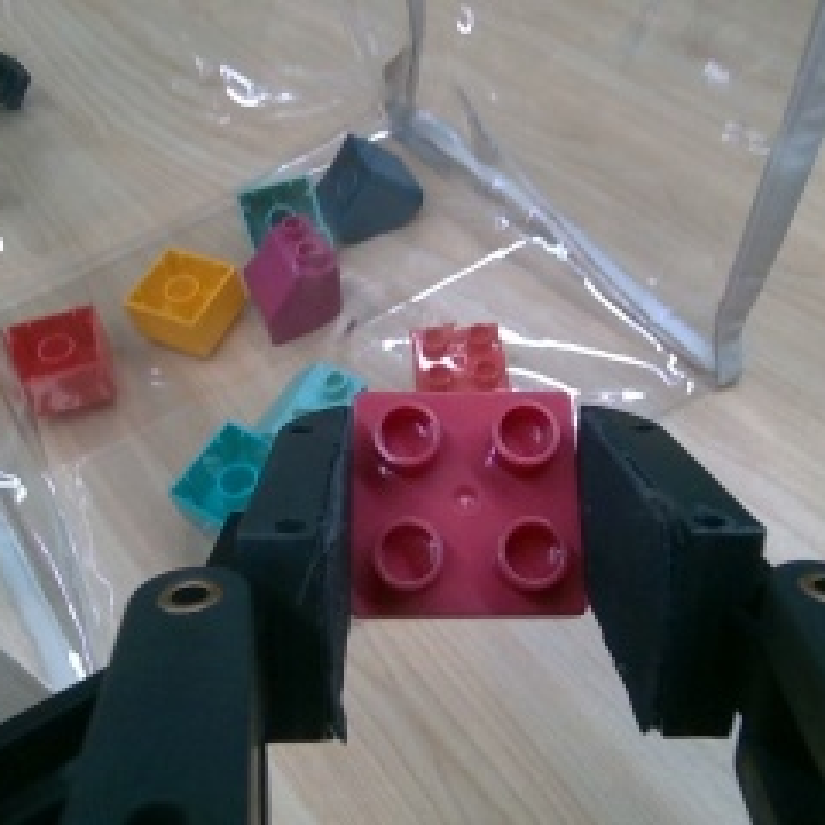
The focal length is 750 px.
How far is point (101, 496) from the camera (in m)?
0.258
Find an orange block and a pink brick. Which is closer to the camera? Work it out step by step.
Orange block: pixel (187, 300), depth ≈ 28.0 cm
Pink brick: pixel (465, 489), depth ≈ 10.2 cm
Depths: 10.2 < 28.0
Closer to the camera: pink brick
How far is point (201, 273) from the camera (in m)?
0.290
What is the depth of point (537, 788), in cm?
20.1
